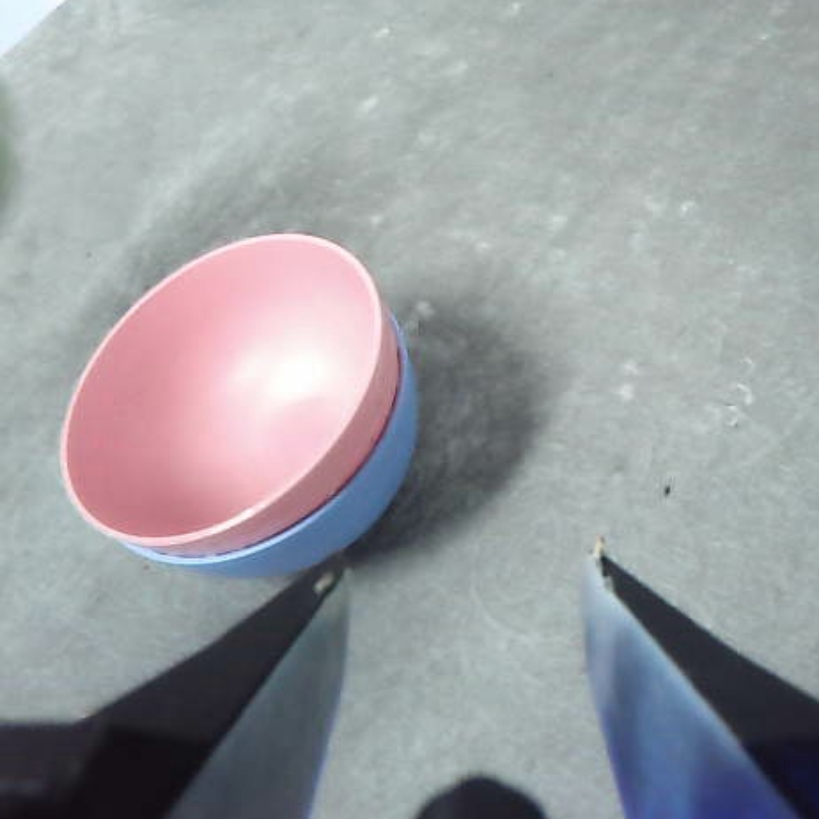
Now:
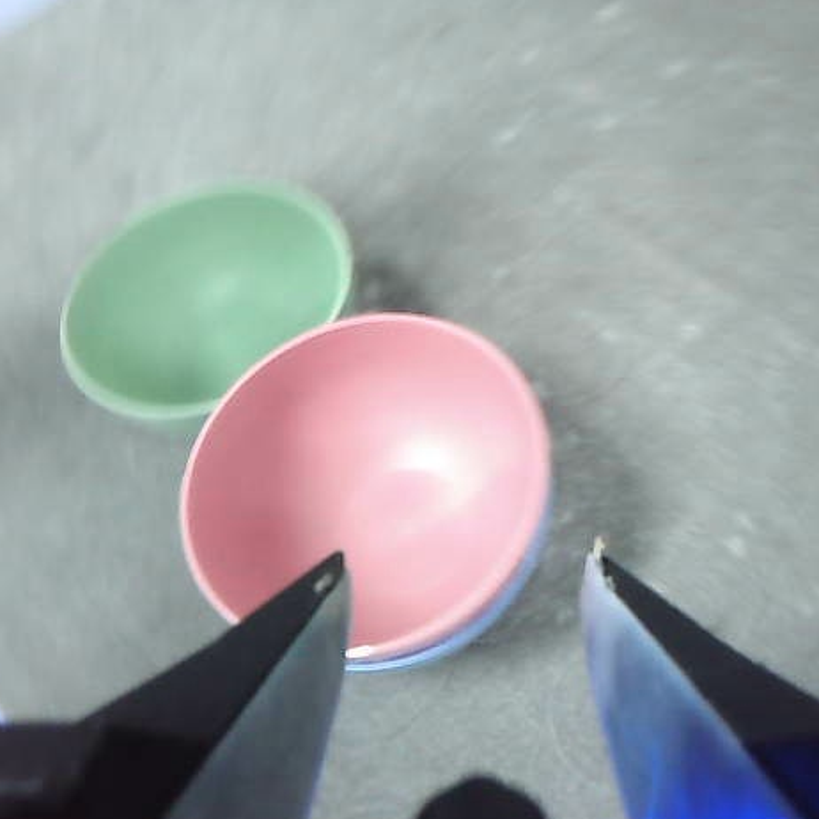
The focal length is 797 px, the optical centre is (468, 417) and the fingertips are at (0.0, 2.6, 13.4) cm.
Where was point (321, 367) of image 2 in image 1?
[191, 309]
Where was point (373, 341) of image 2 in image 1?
[234, 270]
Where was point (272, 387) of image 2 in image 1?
[145, 335]
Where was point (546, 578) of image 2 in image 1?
[453, 468]
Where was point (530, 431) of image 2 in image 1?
[379, 316]
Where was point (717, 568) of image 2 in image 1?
[611, 415]
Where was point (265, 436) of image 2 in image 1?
[147, 386]
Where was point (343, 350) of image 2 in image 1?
[209, 286]
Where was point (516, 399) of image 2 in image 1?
[367, 292]
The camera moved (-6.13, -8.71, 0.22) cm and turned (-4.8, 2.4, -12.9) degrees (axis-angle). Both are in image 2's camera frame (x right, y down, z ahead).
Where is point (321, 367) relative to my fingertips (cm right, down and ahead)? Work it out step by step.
Same point in image 1: (191, 309)
Lens distortion: small
Without the rotation = (191, 309) rotated by (4.8, -2.4, 12.9) degrees = (188, 173)
Disparity in y = 173 - 367 = -194 px
Pixels from centre = 173 - 417 = -244 px
Depth = (focal length * move down - pixels from centre * move ahead) / disparity = (797 * (-8.71) - (-244) * 0.22) / (-194) = (-6941.87 - (-53.68)) / (-194) = -6888.19 / (-194) = 35.5 cm
Right of the camera = (x - centre x) * depth / focal length = (321 - 468) * 35.5 / 797 = -6.5 cm
Down from the camera = (y - centre y) * depth / focal length = (367 - 417) * 35.5 / 797 = -2.2 cm
From the fingertips = (right, down, depth) - fingertips = (-6.5, -2.2, 35.5) - (0.0, 2.6, 13.4) = (-6.5, -4.8, 22.1) cm
Between the fingers? no
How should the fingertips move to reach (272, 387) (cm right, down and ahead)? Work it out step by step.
Same point in image 1: (145, 335)
Lens distortion: small
Without the rotation = (145, 335) rotated by (4.8, -2.4, 12.9) degrees = (135, 189)
Disparity in y = 189 - 387 = -198 px
Pixels from centre = 189 - 417 = -228 px
Depth = (focal length * move down - pixels from centre * move ahead) / disparity = (797 * (-8.71) - (-228) * 0.22) / (-198) = (-6941.87 - (-50.16)) / (-198) = -6891.71 / (-198) = 34.8 cm
Right of the camera = (x - centre x) * depth / focal length = (272 - 468) * 34.8 / 797 = -8.6 cm
Down from the camera = (y - centre y) * depth / focal length = (387 - 417) * 34.8 / 797 = -1.3 cm
From the fingertips = (right, down, depth) - fingertips = (-8.6, -1.3, 34.8) - (0.0, 2.6, 13.4) = (-8.6, -3.9, 21.4) cm
Between the fingers? no
